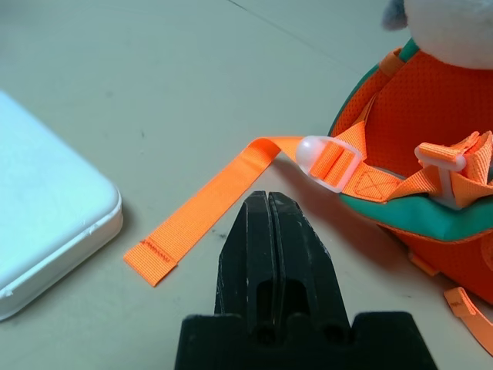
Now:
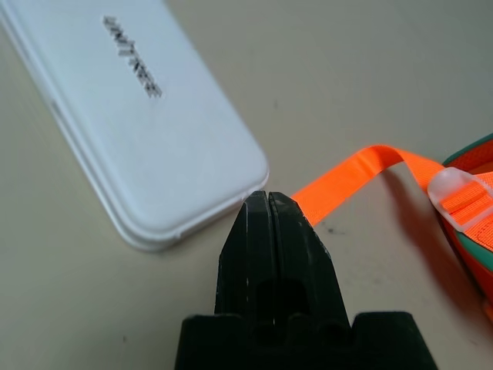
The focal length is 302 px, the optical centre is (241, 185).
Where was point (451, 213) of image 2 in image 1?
[323, 179]
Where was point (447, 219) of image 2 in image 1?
[323, 185]
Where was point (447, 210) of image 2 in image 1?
[318, 176]
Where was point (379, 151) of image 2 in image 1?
[260, 145]
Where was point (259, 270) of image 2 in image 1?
on the gripper
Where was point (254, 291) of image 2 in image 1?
on the gripper
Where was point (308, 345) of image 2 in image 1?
on the gripper
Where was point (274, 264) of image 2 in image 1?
on the gripper
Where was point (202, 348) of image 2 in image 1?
on the gripper
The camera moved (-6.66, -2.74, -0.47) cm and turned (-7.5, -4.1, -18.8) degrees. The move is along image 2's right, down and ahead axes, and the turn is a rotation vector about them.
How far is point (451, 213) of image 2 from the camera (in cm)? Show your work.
Match in image 1: (323, 179)
Lens distortion: small
Without the rotation = (323, 179) rotated by (7.5, 4.1, 18.8) degrees = (351, 171)
Parallax in x = 351 - 451 = -100 px
Pixels from centre = 351 - 241 = 110 px
Depth = (focal length · move right - pixels from centre · move ahead) / parallax = (302 · (-6.66) - 110 · (-0.47)) / (-100) = (-2011.32 - (-51.7)) / (-100) = -1959.62 / (-100) = 19.6 cm
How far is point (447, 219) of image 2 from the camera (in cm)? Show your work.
Match in image 1: (323, 185)
Lens distortion: small
Without the rotation = (323, 185) rotated by (7.5, 4.1, 18.8) degrees = (349, 176)
Parallax in x = 349 - 447 = -98 px
Pixels from centre = 349 - 241 = 108 px
Depth = (focal length · move right - pixels from centre · move ahead) / parallax = (302 · (-6.66) - 108 · (-0.47)) / (-98) = (-2011.32 - (-50.76)) / (-98) = -1960.56 / (-98) = 20.0 cm
